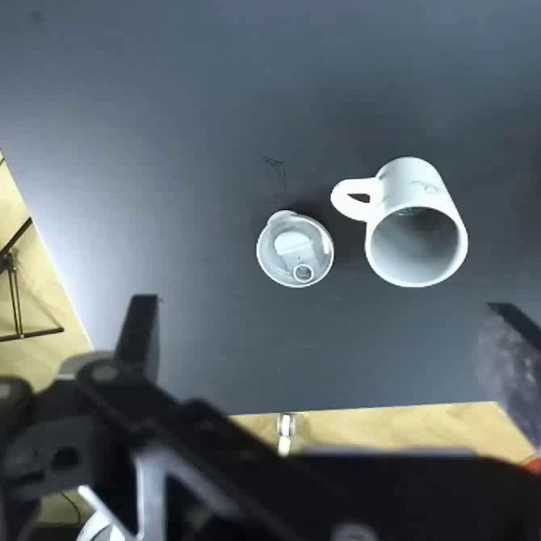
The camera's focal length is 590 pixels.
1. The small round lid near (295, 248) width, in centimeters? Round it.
9 centimeters
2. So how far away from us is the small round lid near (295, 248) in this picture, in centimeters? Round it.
68 centimeters
